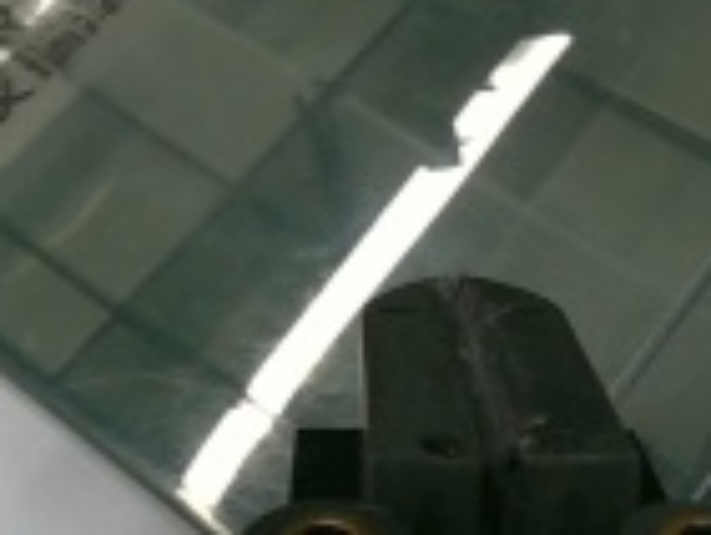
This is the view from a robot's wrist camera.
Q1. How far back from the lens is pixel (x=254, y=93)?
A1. 14.2 centimeters

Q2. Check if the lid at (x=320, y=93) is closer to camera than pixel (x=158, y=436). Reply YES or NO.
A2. NO

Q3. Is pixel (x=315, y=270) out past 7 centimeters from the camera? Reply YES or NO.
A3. YES

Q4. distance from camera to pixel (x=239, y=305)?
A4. 12.4 centimeters

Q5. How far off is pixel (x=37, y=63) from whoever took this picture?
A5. 14.9 centimeters

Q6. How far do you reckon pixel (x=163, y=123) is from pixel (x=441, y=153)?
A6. 3.6 centimeters

